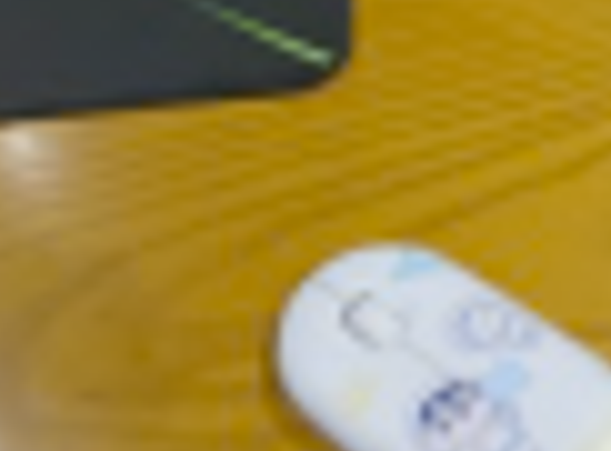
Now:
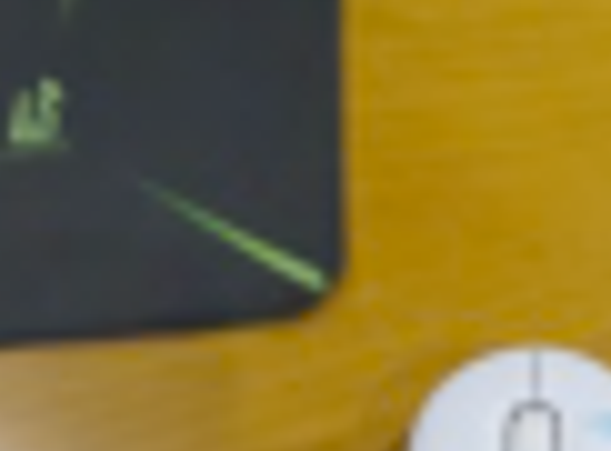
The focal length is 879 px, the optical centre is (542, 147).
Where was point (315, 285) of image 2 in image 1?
[324, 64]
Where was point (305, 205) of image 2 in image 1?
[320, 6]
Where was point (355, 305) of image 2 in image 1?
[357, 82]
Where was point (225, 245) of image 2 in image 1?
[247, 35]
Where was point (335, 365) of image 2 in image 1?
[338, 124]
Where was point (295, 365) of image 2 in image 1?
[303, 124]
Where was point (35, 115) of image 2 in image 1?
out of view
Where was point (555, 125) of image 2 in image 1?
out of view
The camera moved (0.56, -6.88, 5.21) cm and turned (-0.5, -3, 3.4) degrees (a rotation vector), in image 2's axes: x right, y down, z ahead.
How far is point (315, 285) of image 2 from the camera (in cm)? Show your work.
Same point in image 1: (324, 64)
Lens distortion: too large to triangulate
Depth by eye ≈ 25.4 cm
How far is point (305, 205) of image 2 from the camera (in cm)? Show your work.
Same point in image 1: (320, 6)
Lens distortion: too large to triangulate
Depth by eye ≈ 27.2 cm
